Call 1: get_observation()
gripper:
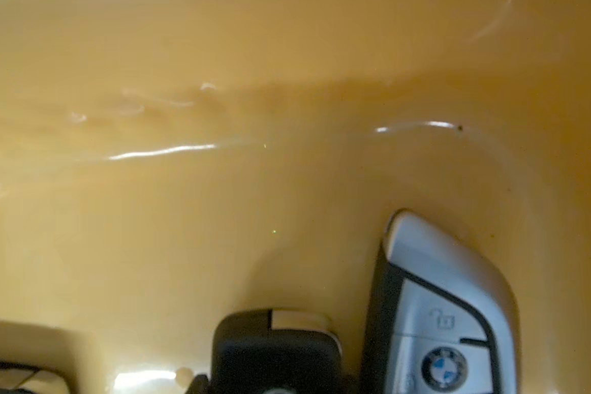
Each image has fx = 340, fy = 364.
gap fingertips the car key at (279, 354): 26 mm
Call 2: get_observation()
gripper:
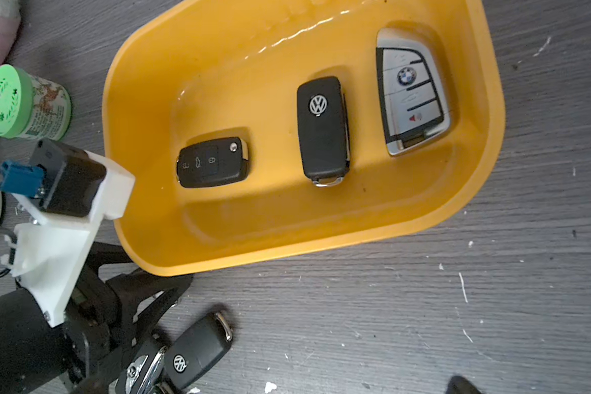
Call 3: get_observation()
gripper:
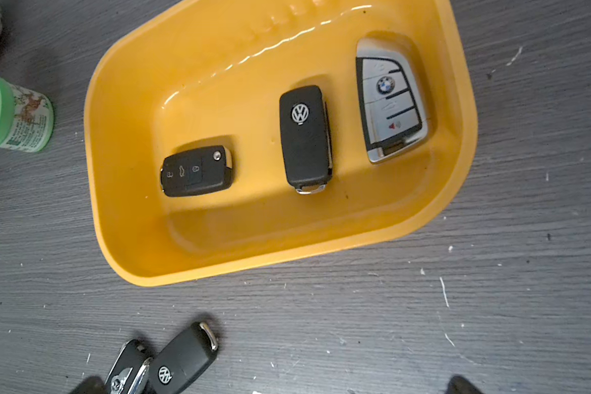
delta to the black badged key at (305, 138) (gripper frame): right by 12 mm, up by 18 mm, forward by 160 mm
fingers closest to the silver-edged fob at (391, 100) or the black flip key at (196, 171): the silver-edged fob
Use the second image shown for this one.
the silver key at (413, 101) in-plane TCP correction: right by 76 mm, up by 44 mm
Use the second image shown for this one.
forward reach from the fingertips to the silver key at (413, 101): 146 mm
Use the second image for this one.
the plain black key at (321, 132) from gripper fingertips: 163 mm
